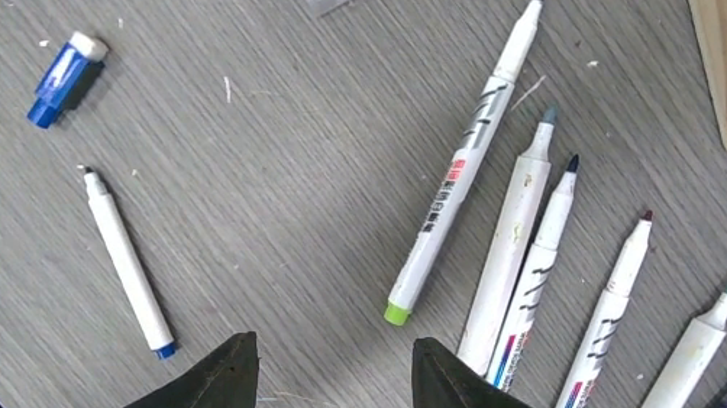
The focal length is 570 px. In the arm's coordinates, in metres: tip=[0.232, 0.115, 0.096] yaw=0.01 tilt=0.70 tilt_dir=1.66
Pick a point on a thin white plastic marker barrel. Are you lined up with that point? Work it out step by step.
Thin white plastic marker barrel: at (704, 334)
Where the gripper would land if lowered straight down: (350, 287)
Error right in the picture ≈ 0.137 m
Error up in the picture ≈ -0.015 m
Picture right, in the arm's axes = (cos(yaw), sin(yaw)) = (cos(0.01), sin(0.01)) = (1.000, 0.010)
Picture up, in the arm's axes = (-sin(yaw), cos(yaw)) = (-0.010, 1.000)
Move = error right × picture right + error up × picture up = 0.137 × (1.000, 0.010) + (-0.015) × (-0.010, 1.000) = (0.137, -0.014) m
Goal = tip + move = (0.232, 0.115) + (0.137, -0.014) = (0.369, 0.101) m
Distance to move = √(0.137² + (-0.014)²) = 0.138 m
Lined up (within 0.02 m)? 0.138 ≥ 0.02, so no
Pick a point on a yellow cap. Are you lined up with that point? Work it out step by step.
Yellow cap: at (396, 316)
Where the gripper would land if lowered straight down: (350, 287)
Error right in the picture ≈ 0.019 m
Error up in the picture ≈ -0.010 m
Picture right, in the arm's axes = (cos(yaw), sin(yaw)) = (cos(0.01), sin(0.01)) = (1.000, 0.010)
Picture up, in the arm's axes = (-sin(yaw), cos(yaw)) = (-0.010, 1.000)
Move = error right × picture right + error up × picture up = 0.019 × (1.000, 0.010) + (-0.010) × (-0.010, 1.000) = (0.019, -0.010) m
Goal = tip + move = (0.232, 0.115) + (0.019, -0.010) = (0.251, 0.105) m
Distance to move = √(0.019² + (-0.010)²) = 0.021 m
Lined up (within 0.02 m)? 0.021 ≥ 0.02, so no
